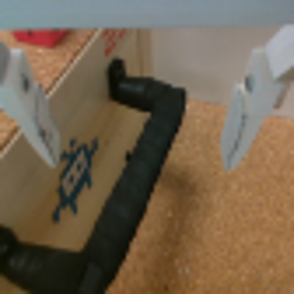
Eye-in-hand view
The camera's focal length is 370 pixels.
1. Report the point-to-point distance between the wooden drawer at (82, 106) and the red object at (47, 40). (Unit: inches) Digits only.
2.3
